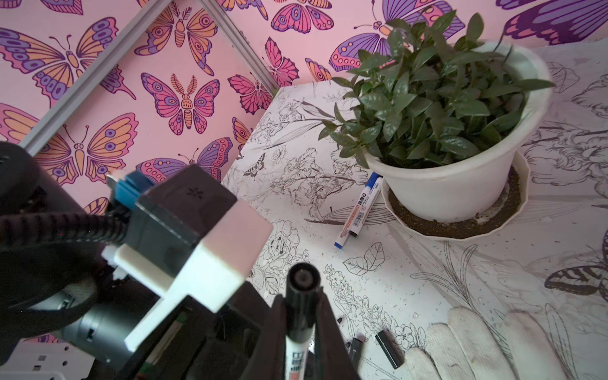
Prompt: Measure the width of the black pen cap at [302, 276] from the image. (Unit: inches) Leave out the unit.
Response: 0.5

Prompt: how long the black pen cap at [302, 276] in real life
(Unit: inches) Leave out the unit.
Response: 1.2

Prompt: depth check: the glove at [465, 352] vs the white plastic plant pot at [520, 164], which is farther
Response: white plastic plant pot

